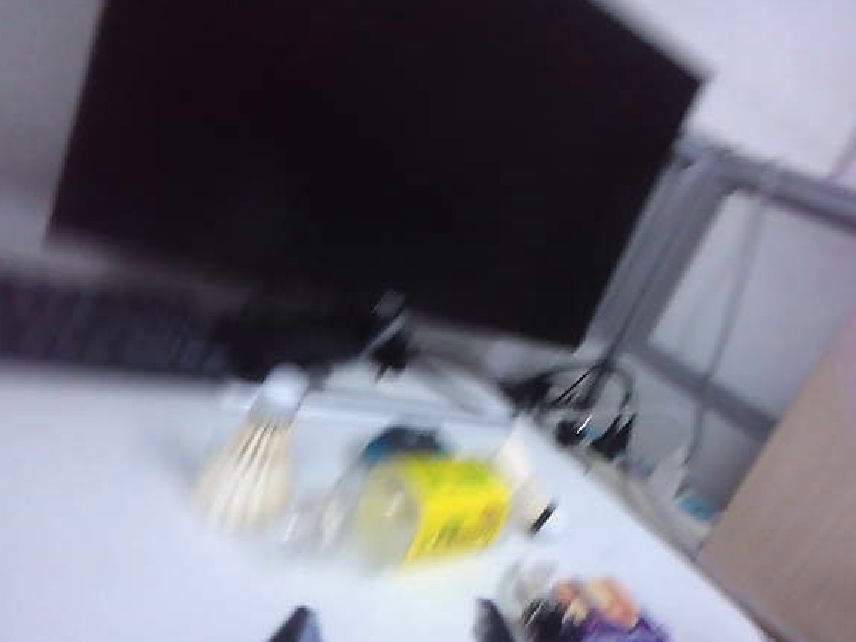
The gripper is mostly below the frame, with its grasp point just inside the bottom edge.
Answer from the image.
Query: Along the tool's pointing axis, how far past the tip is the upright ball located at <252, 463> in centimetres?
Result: 25.7
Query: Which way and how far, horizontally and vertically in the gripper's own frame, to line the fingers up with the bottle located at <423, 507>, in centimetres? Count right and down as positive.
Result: -1.8, 20.1
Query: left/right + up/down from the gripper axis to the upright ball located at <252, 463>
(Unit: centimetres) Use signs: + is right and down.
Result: -12.1, 17.5
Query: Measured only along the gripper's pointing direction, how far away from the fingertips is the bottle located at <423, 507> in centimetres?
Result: 24.7
